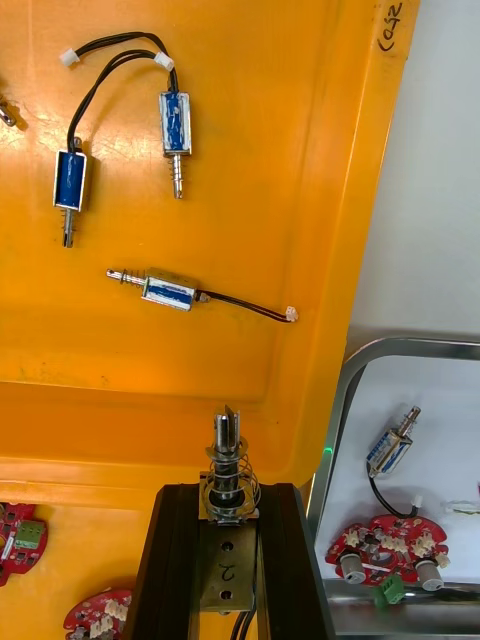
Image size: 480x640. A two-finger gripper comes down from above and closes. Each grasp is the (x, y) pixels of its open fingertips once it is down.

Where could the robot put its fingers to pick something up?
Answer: [[51, 124], [118, 160]]

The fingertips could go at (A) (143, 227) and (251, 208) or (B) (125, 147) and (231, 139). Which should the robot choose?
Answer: B

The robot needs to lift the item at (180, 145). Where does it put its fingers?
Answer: [[142, 133], [210, 132]]

